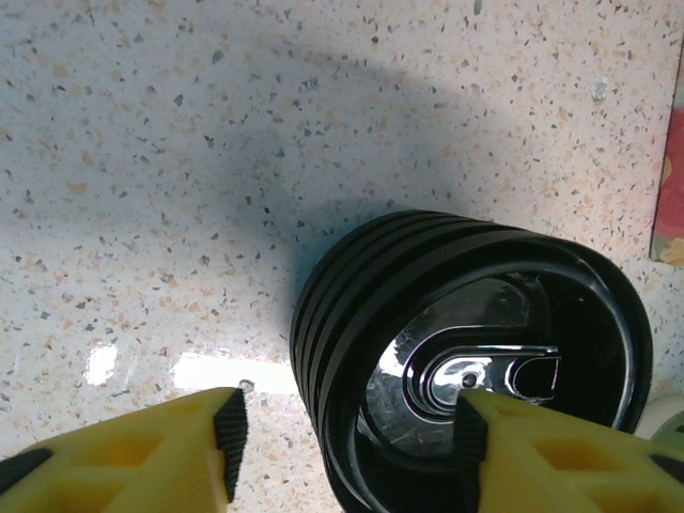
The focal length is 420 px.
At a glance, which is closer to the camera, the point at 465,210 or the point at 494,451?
the point at 494,451

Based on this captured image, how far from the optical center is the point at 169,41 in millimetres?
130

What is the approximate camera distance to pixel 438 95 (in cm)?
15.4

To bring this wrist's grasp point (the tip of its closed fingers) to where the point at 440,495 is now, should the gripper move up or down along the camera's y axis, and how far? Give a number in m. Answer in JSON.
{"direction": "down", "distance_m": 0.036}

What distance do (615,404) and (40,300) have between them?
180mm

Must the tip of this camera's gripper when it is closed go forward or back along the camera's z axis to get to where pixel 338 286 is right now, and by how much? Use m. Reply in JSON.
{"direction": "forward", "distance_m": 0.029}

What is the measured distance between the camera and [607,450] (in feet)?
0.207

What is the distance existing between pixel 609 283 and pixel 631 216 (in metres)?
0.104

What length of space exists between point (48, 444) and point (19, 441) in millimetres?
109

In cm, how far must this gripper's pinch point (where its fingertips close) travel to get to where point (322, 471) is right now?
10.0

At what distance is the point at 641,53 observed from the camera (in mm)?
170

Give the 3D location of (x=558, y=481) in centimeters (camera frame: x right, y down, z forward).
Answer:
(2.9, 3.0, 5.5)

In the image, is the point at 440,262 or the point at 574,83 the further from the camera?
the point at 574,83

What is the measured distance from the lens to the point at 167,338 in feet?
0.487

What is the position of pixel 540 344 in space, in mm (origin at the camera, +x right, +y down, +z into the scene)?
(60, 27, 126)

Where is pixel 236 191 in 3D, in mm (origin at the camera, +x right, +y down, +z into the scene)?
(-36, -22, 144)

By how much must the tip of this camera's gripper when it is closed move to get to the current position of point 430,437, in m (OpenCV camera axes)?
(0.025, 0.020, 0.031)

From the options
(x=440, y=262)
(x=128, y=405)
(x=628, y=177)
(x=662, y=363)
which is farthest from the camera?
(x=662, y=363)

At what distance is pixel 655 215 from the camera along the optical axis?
7.37 inches

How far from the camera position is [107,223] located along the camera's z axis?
0.448 feet

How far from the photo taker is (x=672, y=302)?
20.2cm

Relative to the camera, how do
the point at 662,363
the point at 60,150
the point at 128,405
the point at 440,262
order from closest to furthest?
the point at 440,262, the point at 60,150, the point at 128,405, the point at 662,363

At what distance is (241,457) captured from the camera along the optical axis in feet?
0.299

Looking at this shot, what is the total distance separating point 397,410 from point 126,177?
0.368 feet

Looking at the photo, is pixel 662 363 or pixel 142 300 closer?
pixel 142 300

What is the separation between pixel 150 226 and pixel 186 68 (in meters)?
0.053

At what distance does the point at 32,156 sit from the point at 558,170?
191mm
